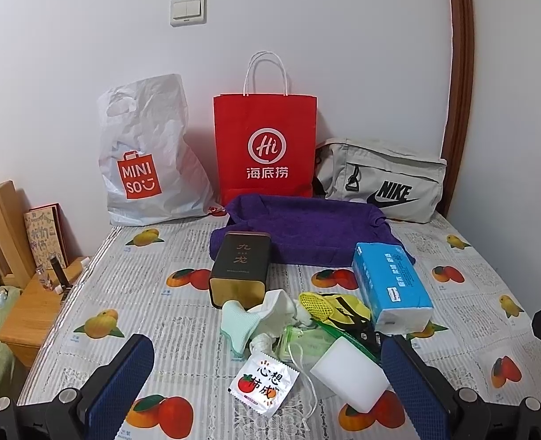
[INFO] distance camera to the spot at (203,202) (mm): 616
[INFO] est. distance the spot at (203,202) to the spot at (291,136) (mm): 251
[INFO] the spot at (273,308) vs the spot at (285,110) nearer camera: spot at (273,308)
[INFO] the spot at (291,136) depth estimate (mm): 598
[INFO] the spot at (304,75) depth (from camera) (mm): 642
